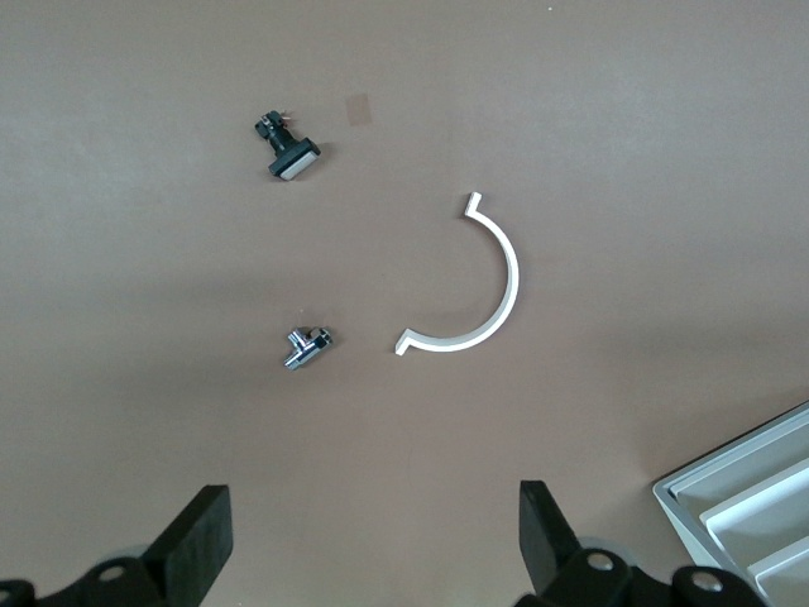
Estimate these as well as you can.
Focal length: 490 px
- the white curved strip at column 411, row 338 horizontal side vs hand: right
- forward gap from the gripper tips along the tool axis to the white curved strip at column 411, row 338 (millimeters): 385
